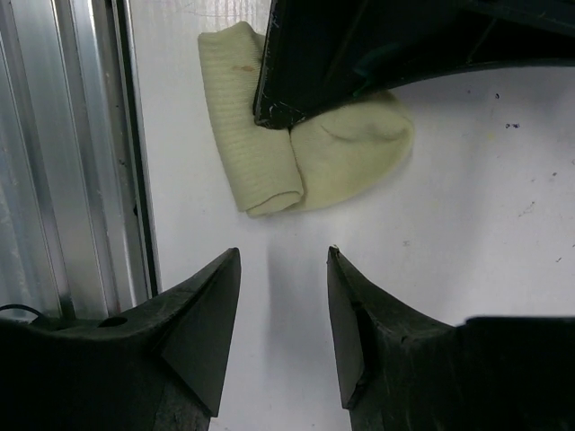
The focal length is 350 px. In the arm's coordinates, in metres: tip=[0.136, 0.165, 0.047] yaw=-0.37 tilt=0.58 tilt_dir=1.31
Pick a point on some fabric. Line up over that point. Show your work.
Fabric: pixel (338, 153)
Going straight down, the gripper lands at: (291, 226)
Error right in the picture ~ 0.023 m
Error up in the picture ~ 0.040 m
Picture right, in the arm's axes = (cos(yaw), sin(yaw)) = (cos(-0.37), sin(-0.37)) = (0.932, -0.362)
Picture up, in the arm's axes = (-sin(yaw), cos(yaw)) = (0.362, 0.932)
Move = error right * picture right + error up * picture up = 0.023 * (0.932, -0.362) + 0.040 * (0.362, 0.932) = (0.036, 0.029) m
Goal = tip + move = (0.136, 0.165) + (0.036, 0.029) = (0.172, 0.194) m
Length of the move = sqrt(0.036**2 + 0.029**2) = 0.046 m
Lined up already (within 0.02 m)? 0.046 >= 0.02, so no
